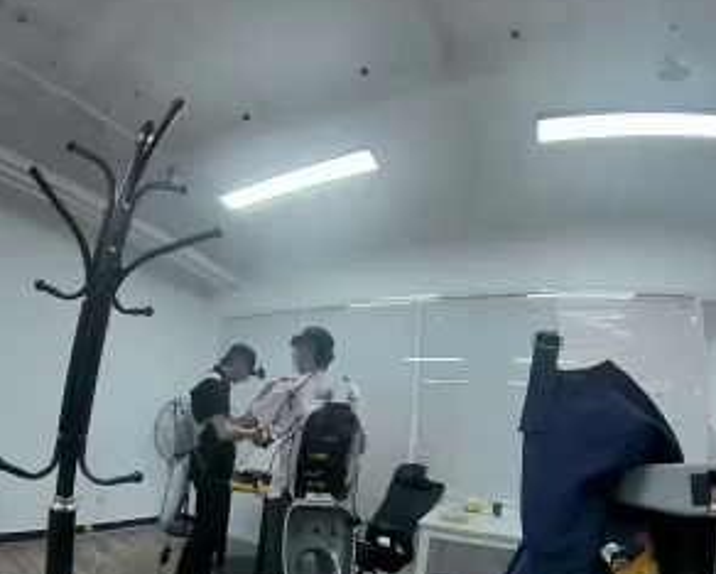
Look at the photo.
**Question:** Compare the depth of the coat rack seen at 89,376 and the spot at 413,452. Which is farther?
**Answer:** the spot at 413,452

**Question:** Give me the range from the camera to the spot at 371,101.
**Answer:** 3.26m

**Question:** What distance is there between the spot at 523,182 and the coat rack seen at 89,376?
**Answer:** 3.76m

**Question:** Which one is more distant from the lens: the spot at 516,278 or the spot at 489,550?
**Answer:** the spot at 516,278

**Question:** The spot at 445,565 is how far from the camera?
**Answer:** 2.33m

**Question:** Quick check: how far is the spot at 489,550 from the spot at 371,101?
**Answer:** 3.69m

